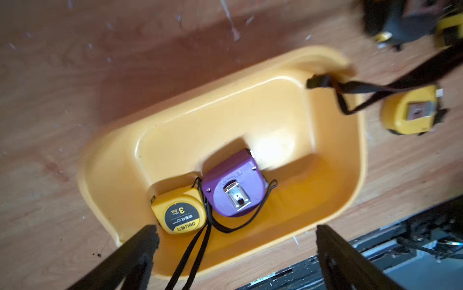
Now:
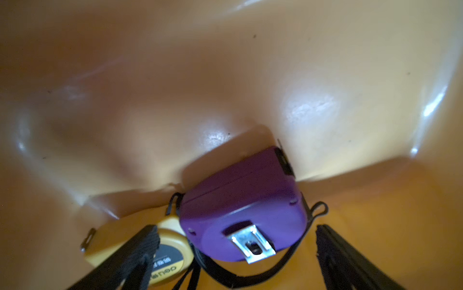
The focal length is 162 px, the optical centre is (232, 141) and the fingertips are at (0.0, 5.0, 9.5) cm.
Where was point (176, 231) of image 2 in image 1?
[196, 198]
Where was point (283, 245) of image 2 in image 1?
[254, 202]
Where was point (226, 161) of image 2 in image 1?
[224, 157]
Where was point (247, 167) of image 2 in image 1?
[233, 157]
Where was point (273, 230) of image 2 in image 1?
[248, 190]
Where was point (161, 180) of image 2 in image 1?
[191, 169]
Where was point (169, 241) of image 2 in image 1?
[192, 202]
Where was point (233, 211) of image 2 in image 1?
[227, 173]
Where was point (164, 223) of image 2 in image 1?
[191, 192]
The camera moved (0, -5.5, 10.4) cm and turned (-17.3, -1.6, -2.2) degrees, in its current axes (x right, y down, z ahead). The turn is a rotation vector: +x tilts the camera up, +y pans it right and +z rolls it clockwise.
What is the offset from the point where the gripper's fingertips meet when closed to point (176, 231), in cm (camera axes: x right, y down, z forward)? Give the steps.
Same point in image 1: (196, 198)
Lens distortion: small
Without the rotation = (196, 198) rotated by (17.3, 1.6, 2.2) degrees = (201, 146)
Shift in y = 146 - 231 = -85 px
Pixels from centre = 146 - 141 = 5 px
Depth = (focal length * move down - pixels from centre * move ahead) / shift = (162 * (-5.5) - 5 * 10.4) / (-85) = (-891 - 52) / (-85) = -943 / (-85) = 11.1 cm
Right of the camera ~ -3.8 cm
Down from the camera ~ 5.8 cm
From the fingertips = (right, down, depth) - fingertips = (-3.8, 5.8, 11.1) - (0.0, 5.0, 9.5) = (-3.8, 0.8, 1.6) cm
Between the fingers? maybe
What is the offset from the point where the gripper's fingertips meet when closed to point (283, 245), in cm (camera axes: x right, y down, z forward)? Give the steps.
Same point in image 1: (254, 202)
Lens distortion: small
Without the rotation = (254, 202) rotated by (17.3, 1.6, 2.2) degrees = (256, 151)
Shift in y = 151 - 245 = -94 px
Pixels from centre = 151 - 141 = 10 px
Depth = (focal length * move down - pixels from centre * move ahead) / shift = (162 * (-5.5) - 10 * 10.4) / (-94) = (-891 - 104) / (-94) = -995 / (-94) = 10.6 cm
Right of the camera ~ 3.3 cm
Down from the camera ~ 6.3 cm
From the fingertips = (right, down, depth) - fingertips = (3.3, 6.3, 10.6) - (0.0, 5.0, 9.5) = (3.3, 1.3, 1.1) cm
Between the fingers? maybe
